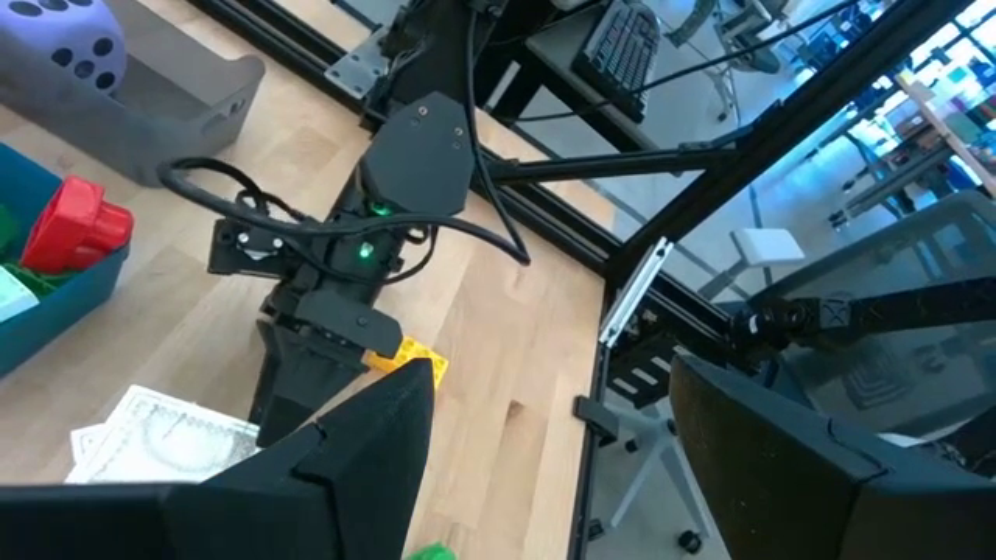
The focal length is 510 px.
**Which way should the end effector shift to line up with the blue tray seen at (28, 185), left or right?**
left

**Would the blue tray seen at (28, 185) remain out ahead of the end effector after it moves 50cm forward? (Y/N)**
N

